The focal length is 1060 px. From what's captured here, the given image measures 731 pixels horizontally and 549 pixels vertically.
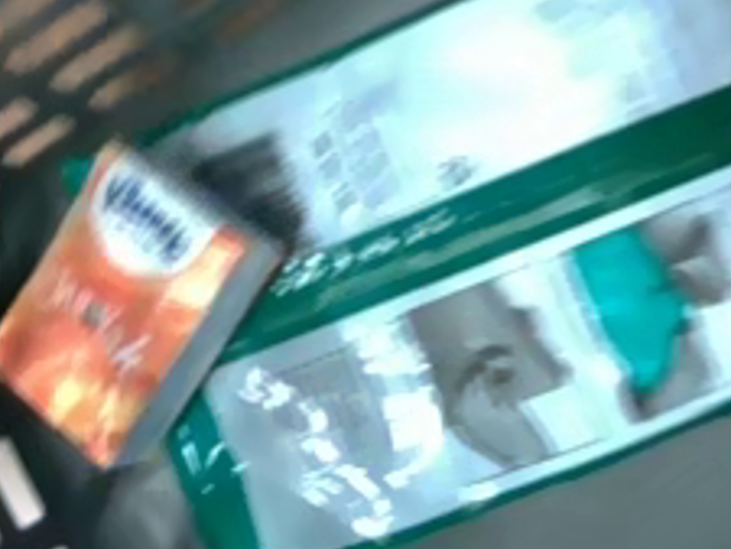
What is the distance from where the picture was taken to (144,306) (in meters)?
0.27

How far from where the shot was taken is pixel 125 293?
0.905 feet

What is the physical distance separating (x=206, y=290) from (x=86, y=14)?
7.5 cm

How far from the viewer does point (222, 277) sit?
271 millimetres

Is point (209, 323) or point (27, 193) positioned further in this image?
point (27, 193)

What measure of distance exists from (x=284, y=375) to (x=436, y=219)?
62 millimetres

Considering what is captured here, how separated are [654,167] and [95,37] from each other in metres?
0.15

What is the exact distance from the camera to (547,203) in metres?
0.29

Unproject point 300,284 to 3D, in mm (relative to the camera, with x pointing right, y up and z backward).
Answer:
(-19, -2, -298)

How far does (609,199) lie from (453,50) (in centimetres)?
5.9

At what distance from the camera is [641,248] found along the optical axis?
28.2 cm

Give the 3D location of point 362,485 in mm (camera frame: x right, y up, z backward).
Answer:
(-1, -59, -299)

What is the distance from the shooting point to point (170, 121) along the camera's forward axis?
0.30 metres

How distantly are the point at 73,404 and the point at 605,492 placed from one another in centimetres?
14.7

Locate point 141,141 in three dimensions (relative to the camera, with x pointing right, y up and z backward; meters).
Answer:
(-0.066, 0.039, -0.305)

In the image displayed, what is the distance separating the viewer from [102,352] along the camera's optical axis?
0.28m

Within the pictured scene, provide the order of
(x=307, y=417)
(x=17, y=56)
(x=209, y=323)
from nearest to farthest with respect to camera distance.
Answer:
(x=17, y=56) < (x=209, y=323) < (x=307, y=417)

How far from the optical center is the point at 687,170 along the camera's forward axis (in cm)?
28.0

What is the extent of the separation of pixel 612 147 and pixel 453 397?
3.15 inches

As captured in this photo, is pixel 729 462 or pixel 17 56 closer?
pixel 17 56

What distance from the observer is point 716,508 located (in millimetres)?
293

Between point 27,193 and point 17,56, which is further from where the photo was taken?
point 27,193

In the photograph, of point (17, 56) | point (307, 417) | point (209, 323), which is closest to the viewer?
point (17, 56)
